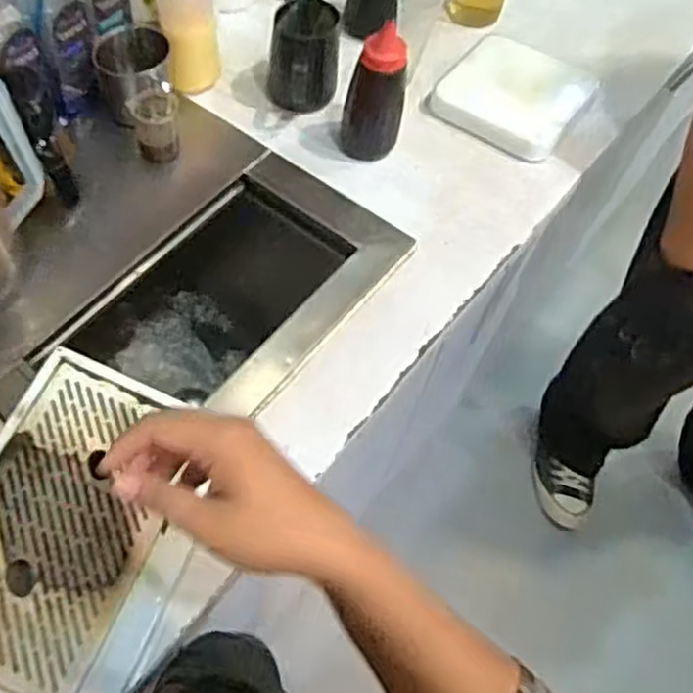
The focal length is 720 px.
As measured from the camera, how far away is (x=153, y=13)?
0.848 metres

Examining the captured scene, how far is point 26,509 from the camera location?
0.582 meters

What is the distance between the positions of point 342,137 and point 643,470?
3.534ft

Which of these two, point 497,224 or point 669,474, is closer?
point 497,224

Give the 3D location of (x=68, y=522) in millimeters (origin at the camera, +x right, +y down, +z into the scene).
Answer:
(-238, 149, 586)

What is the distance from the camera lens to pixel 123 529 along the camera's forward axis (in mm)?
592

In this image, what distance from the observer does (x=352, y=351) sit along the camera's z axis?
73.8cm

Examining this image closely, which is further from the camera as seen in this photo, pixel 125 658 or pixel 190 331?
pixel 190 331

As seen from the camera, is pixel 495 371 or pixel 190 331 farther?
pixel 495 371

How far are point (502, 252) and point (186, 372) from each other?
0.538 m

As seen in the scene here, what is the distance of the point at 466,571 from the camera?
1603 millimetres

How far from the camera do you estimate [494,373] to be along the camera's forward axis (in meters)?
1.612

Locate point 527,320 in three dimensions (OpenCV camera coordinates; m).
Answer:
(0.356, -0.060, 1.585)

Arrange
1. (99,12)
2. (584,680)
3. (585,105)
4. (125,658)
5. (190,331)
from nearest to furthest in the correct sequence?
(125,658) → (99,12) → (585,105) → (190,331) → (584,680)

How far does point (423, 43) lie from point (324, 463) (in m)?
0.551

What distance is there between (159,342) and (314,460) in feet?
1.761

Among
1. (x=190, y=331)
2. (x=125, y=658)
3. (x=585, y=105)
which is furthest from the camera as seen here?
(x=190, y=331)

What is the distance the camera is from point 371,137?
2.790 feet

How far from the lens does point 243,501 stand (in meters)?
0.385

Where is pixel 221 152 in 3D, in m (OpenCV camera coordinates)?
(-0.160, -0.247, 0.880)

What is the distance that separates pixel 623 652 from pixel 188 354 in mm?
1076

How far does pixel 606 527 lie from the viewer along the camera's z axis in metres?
1.624

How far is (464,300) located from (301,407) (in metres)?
0.215
